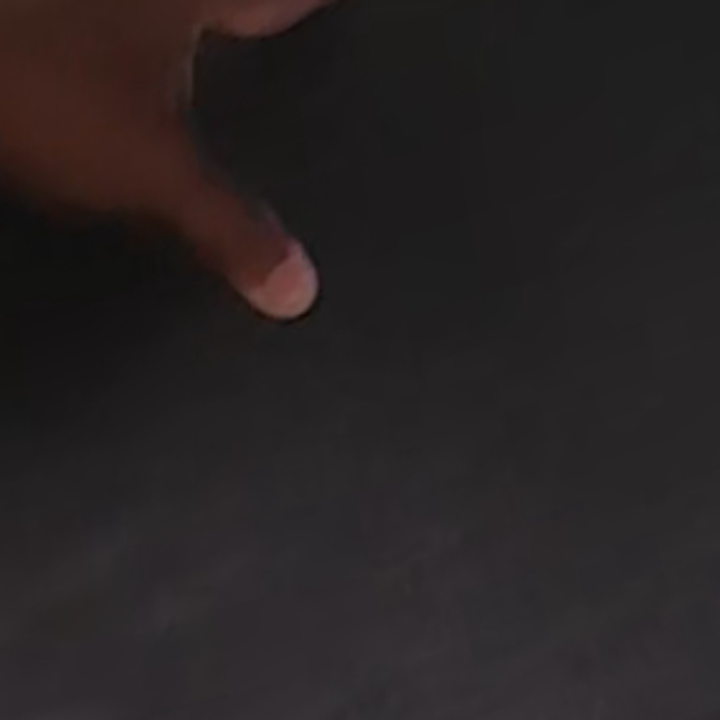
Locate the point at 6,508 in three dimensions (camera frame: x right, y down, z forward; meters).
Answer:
(-0.096, 0.040, 0.416)

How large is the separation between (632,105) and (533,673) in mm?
172

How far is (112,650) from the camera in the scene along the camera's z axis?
1.345 feet

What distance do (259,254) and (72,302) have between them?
0.179ft

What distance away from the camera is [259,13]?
461 mm

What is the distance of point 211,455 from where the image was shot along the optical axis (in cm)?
42.7

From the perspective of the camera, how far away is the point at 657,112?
1.519 ft

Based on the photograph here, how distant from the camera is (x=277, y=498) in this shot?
0.428 m

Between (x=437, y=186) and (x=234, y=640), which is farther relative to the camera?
(x=437, y=186)

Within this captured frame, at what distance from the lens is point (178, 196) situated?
0.425 metres

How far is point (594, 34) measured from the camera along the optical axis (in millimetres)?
474

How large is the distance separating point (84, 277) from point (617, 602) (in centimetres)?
17.0

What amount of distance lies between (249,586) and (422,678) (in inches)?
2.06

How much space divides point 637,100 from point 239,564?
0.603ft

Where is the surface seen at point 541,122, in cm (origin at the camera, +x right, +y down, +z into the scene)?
(5.5, -7.2, 46.3)

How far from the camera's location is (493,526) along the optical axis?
432 millimetres

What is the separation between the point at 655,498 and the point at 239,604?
0.120 meters

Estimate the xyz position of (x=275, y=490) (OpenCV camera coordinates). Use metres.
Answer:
(-0.024, 0.036, 0.428)

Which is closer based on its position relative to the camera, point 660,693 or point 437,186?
point 660,693

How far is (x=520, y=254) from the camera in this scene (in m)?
0.452
